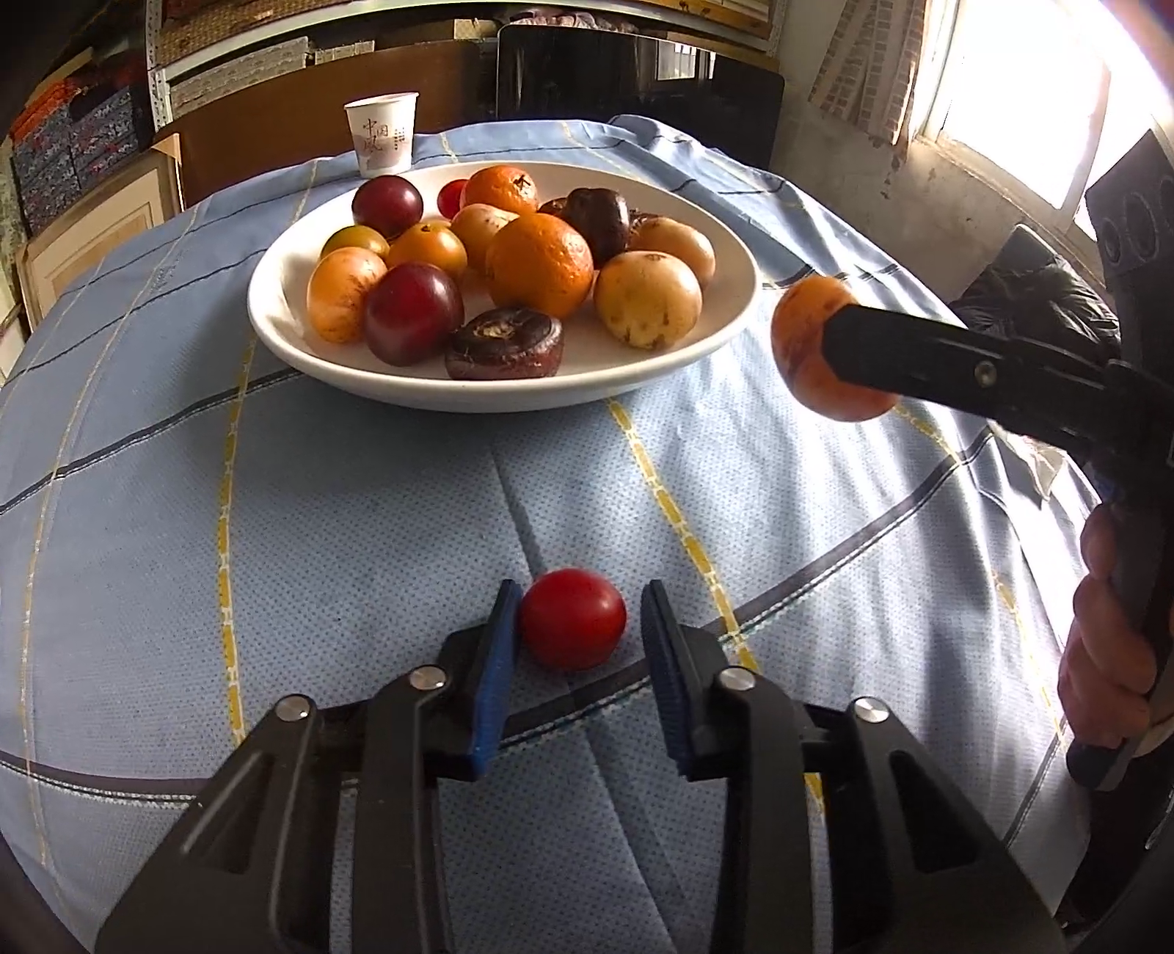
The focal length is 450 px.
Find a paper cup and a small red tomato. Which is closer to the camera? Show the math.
Paper cup: pixel (381, 136), depth ≈ 29.5 cm
Small red tomato: pixel (573, 618), depth ≈ 10.8 cm
Comparison: 10.8 < 29.5
Closer: small red tomato
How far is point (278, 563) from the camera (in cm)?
12.3
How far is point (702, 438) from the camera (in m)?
0.17
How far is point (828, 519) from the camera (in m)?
0.16
